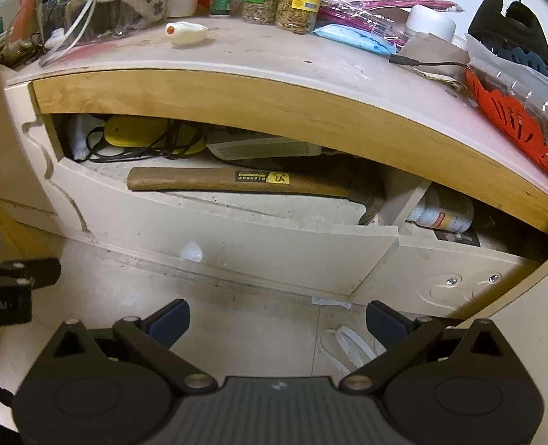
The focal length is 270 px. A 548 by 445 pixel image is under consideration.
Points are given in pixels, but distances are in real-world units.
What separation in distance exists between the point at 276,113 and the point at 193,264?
279 millimetres

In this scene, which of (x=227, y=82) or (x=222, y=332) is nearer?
(x=227, y=82)

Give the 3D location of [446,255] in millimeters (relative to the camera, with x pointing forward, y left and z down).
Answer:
(263, -195, 35)

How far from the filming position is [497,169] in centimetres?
17.8

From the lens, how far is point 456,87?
0.930 ft

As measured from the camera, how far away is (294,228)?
295mm

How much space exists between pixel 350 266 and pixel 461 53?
336 millimetres

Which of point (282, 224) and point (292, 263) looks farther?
point (292, 263)

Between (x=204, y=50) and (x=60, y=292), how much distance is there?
0.46 metres

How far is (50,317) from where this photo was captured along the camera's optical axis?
1.102 ft

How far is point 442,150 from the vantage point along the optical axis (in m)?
0.18

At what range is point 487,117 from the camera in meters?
0.24

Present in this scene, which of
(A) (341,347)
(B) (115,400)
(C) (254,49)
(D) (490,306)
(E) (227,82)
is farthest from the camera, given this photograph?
(A) (341,347)

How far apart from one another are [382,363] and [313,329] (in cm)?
37.4

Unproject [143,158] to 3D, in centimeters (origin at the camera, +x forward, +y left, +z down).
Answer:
(33.8, 17.9, -9.0)

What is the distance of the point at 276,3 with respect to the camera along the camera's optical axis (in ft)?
0.97

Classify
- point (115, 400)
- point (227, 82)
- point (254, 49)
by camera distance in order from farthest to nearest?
point (254, 49), point (227, 82), point (115, 400)

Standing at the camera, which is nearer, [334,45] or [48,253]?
[334,45]

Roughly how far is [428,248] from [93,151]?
45.7cm

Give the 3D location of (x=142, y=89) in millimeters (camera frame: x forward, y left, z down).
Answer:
(190, 110, -112)

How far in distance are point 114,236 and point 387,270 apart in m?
0.39

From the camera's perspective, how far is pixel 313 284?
1.229 ft

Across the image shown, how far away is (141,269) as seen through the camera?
0.43 metres
